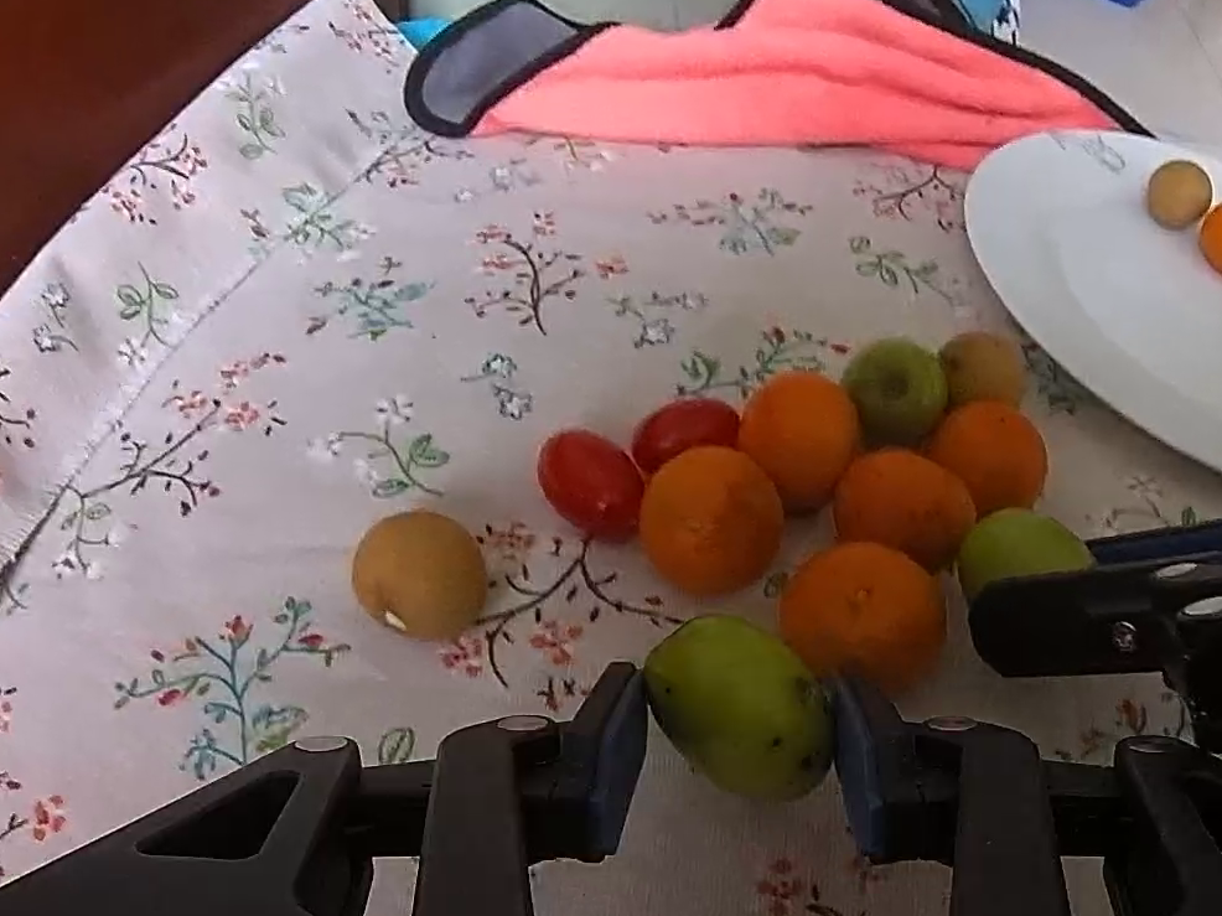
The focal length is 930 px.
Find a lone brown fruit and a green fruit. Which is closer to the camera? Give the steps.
Lone brown fruit: at (418, 573), depth ≈ 17.9 cm
Green fruit: at (740, 720), depth ≈ 13.8 cm
Compare the depths: 13.8 < 17.9
Answer: green fruit
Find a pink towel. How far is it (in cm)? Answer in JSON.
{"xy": [793, 76], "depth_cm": 34.9}
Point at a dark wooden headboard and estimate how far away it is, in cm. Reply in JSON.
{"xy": [39, 15], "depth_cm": 19.8}
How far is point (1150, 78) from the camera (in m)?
1.30
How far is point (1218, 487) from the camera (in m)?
0.24
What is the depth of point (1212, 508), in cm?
23.5
